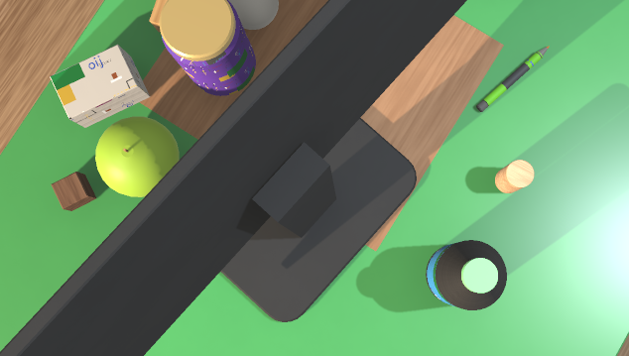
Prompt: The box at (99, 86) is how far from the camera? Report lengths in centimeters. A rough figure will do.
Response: Approx. 81cm.

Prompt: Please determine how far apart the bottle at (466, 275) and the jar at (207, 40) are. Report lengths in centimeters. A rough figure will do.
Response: Approx. 31cm.

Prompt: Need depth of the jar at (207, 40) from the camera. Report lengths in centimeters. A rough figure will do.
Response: Approx. 71cm.

